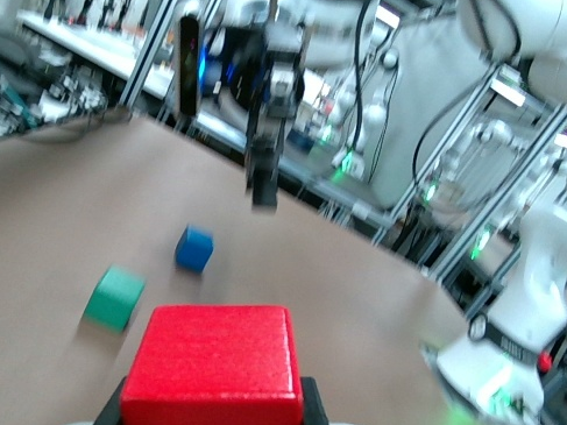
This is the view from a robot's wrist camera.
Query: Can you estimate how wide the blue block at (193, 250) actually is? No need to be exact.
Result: About 0.05 meters.
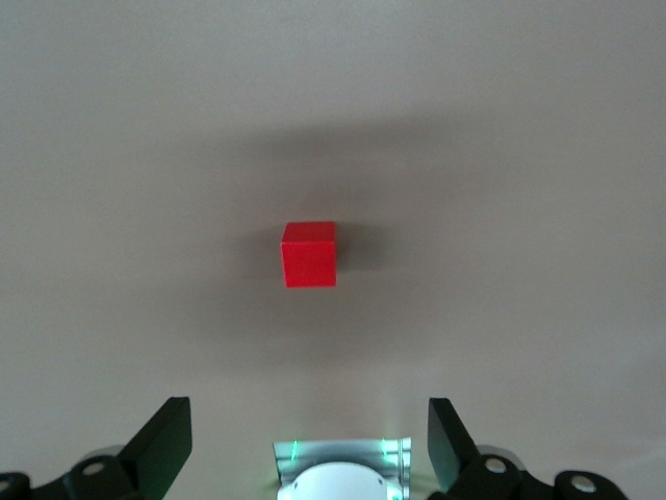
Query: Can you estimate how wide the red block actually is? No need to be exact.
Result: About 0.05 meters.
